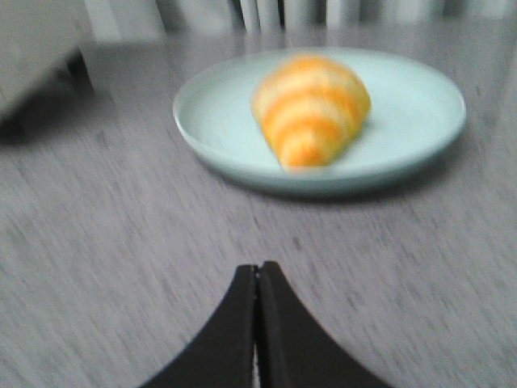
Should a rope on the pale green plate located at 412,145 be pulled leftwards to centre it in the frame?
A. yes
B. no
A
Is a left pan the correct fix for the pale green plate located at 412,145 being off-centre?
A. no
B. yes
A
